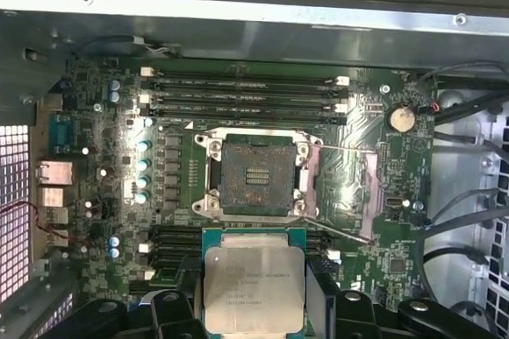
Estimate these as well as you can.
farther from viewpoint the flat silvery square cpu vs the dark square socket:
dark square socket
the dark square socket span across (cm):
5.9
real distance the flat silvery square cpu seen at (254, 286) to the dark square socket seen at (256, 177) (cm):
14.0
